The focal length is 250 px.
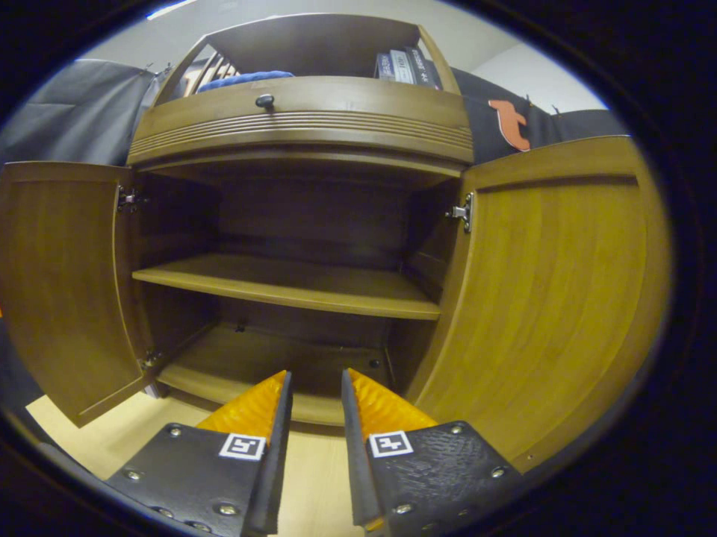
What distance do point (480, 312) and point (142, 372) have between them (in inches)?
23.45

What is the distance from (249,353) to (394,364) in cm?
38.6

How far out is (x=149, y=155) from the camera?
0.222 m

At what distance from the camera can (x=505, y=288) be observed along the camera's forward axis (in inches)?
7.99

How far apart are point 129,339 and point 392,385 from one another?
23.03 inches

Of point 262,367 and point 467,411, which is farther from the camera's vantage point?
point 262,367

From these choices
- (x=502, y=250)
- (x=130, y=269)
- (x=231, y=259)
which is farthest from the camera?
(x=231, y=259)

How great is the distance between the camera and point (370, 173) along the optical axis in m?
0.362

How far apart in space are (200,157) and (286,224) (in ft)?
1.054

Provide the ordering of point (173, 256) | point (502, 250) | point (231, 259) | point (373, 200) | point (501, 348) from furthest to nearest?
point (373, 200) > point (231, 259) > point (173, 256) > point (502, 250) > point (501, 348)

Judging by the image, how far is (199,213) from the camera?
0.458 meters

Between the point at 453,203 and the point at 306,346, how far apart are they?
0.578m

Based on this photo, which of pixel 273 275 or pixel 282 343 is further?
pixel 282 343

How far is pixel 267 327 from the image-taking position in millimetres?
668

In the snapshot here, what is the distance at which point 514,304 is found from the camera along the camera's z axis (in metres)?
0.185

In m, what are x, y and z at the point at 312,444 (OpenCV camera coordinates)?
(-0.077, 0.445, 0.382)

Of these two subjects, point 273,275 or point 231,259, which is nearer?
point 273,275

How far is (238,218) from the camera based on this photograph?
54.5 centimetres

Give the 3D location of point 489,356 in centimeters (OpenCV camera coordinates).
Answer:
(14.1, 9.9, 20.4)

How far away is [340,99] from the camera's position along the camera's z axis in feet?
0.797

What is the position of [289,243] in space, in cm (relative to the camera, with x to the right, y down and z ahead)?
(-17.1, -7.2, 57.1)

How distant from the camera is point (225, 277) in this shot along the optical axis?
0.351 m

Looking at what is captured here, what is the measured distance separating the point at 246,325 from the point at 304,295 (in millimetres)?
463
